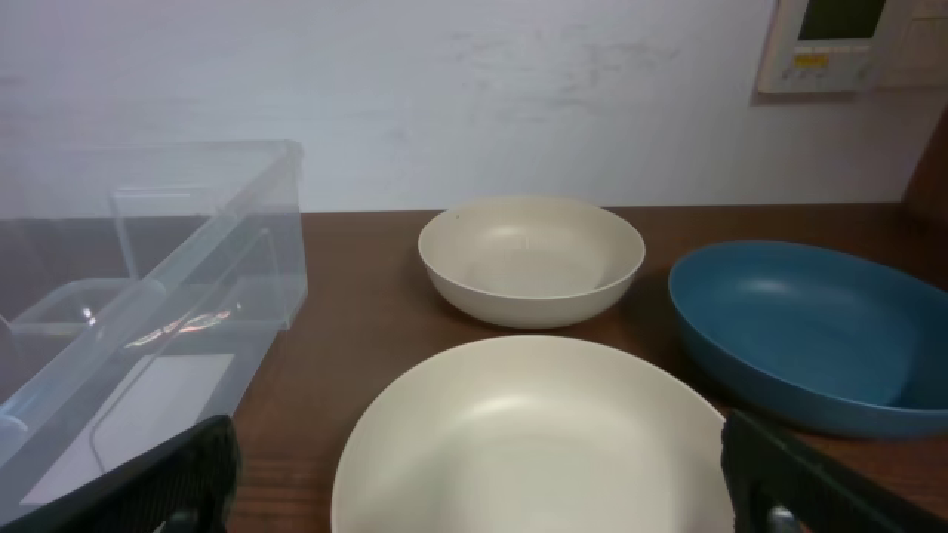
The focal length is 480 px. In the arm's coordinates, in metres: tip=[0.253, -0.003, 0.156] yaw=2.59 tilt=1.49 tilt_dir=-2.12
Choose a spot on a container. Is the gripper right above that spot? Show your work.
Container: at (188, 265)
Going straight down, the gripper lands: below the picture
Error right in the picture ≈ -0.145 m
Error up in the picture ≈ 0.148 m
Picture right, in the arm's axes = (cos(yaw), sin(yaw)) = (cos(2.59), sin(2.59)) = (-0.852, 0.524)
Picture up, in the arm's axes = (-sin(yaw), cos(yaw)) = (-0.524, -0.852)
Move = error right × picture right + error up × picture up = -0.145 × (-0.852, 0.524) + 0.148 × (-0.524, -0.852) = (0.046, -0.202) m
Target = tip + move = (0.253, -0.003) + (0.046, -0.202) = (0.299, -0.205) m
Distance to move = √(0.046² + (-0.202)²) = 0.207 m
Lined up (within 0.02 m)? 0.207 ≥ 0.02, so no
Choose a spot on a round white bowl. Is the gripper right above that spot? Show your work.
Round white bowl: at (531, 259)
Going straight down, the gripper lands: below the picture
Error right in the picture ≈ 0.059 m
Error up in the picture ≈ 0.370 m
Picture right, in the arm's axes = (cos(yaw), sin(yaw)) = (cos(2.59), sin(2.59)) = (-0.852, 0.524)
Picture up, in the arm's axes = (-sin(yaw), cos(yaw)) = (-0.524, -0.852)
Move = error right × picture right + error up × picture up = 0.059 × (-0.852, 0.524) + 0.370 × (-0.524, -0.852) = (-0.244, -0.284) m
Target = tip + move = (0.253, -0.003) + (-0.244, -0.284) = (0.009, -0.287) m
Distance to move = √((-0.244)² + (-0.284)²) = 0.374 m
Lined up (within 0.02 m)? 0.374 ≥ 0.02, so no
